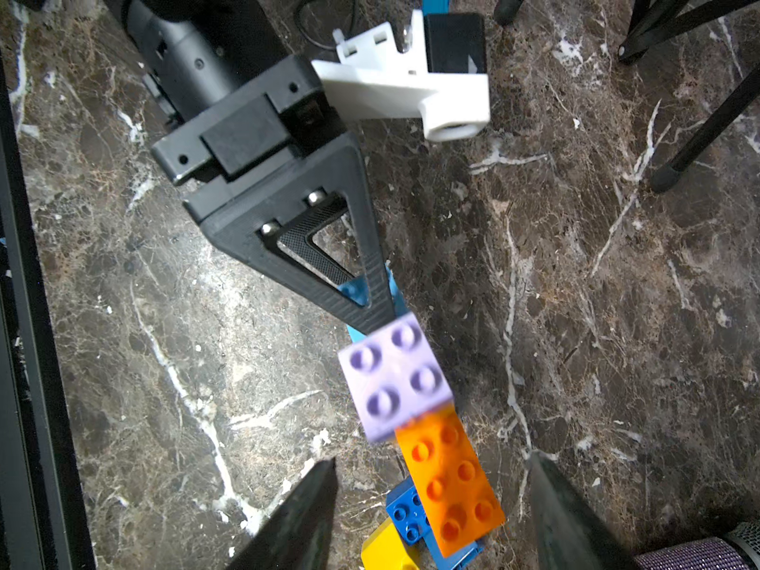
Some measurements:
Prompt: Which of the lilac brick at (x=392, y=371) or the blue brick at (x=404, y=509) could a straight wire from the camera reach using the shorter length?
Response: The lilac brick.

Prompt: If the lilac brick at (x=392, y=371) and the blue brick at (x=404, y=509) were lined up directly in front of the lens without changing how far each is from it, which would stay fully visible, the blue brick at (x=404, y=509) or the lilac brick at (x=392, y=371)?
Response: The lilac brick.

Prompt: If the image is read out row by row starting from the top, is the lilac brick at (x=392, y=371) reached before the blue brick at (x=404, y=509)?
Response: Yes.

